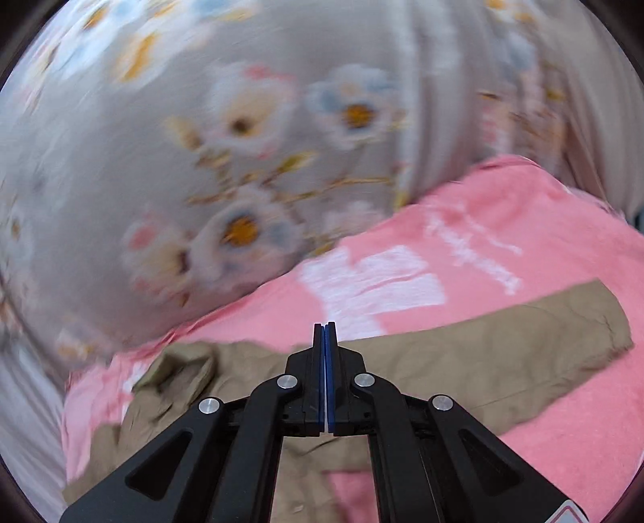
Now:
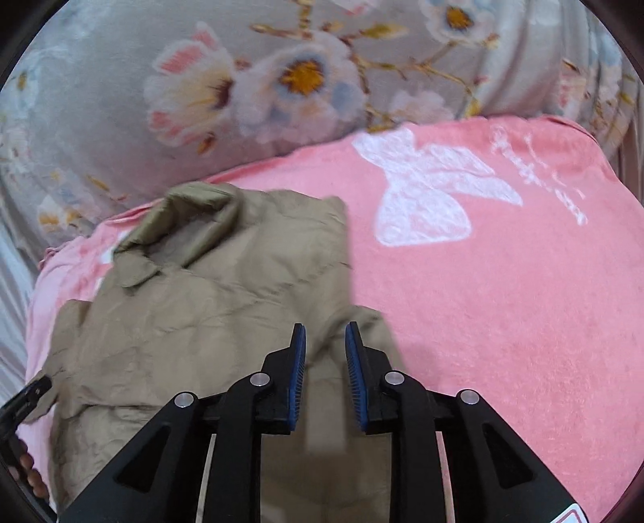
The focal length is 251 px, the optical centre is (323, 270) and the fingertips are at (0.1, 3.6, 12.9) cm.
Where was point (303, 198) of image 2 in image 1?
[259, 348]
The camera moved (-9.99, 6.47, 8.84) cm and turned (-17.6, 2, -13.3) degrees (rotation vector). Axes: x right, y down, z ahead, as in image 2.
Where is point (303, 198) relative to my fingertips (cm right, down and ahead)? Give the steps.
Same point in image 1: (259, 348)
Lens distortion: too large to triangulate
Depth ≈ 28.3 cm
Right of the camera ≈ -2.3 cm
Down from the camera ≈ -8.3 cm
Offset = (right, down, depth) − fingertips = (-2.3, -8.3, 28.3) − (0.1, 3.6, 12.9) = (-2.4, -11.9, 15.4) cm
Between the fingers? no
